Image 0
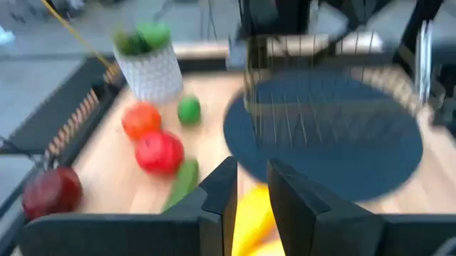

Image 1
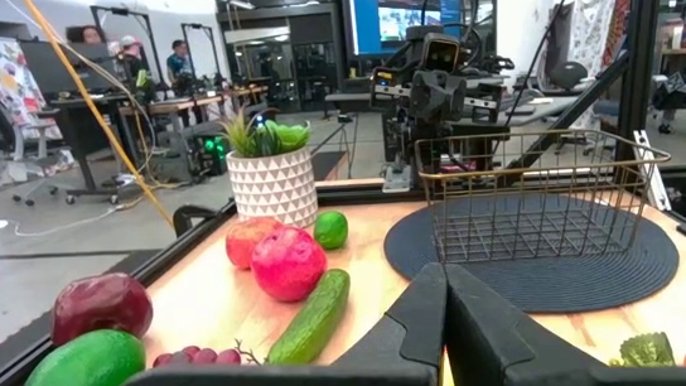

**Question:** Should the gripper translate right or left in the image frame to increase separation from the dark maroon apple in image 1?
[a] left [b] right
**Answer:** [b]

